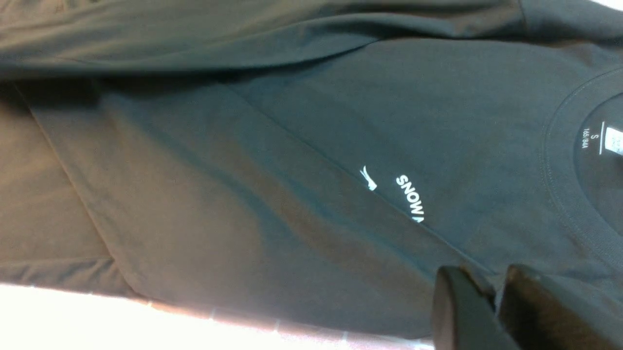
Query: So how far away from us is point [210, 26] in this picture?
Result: Roughly 17.2 inches from the viewpoint.
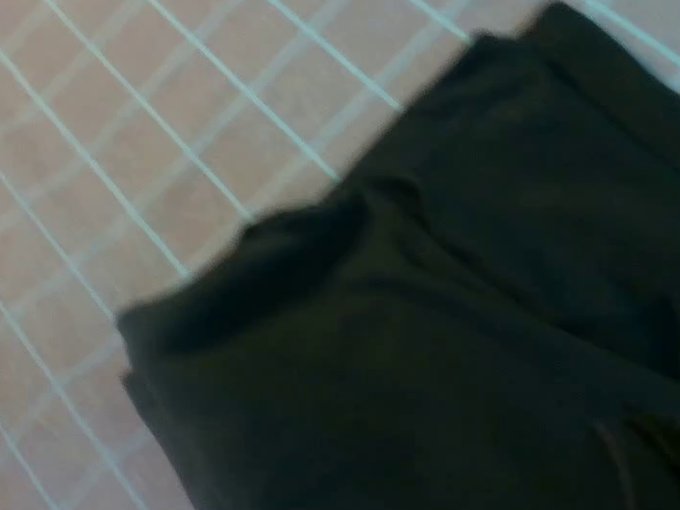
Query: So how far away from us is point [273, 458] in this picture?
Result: Roughly 13.8 inches from the viewpoint.
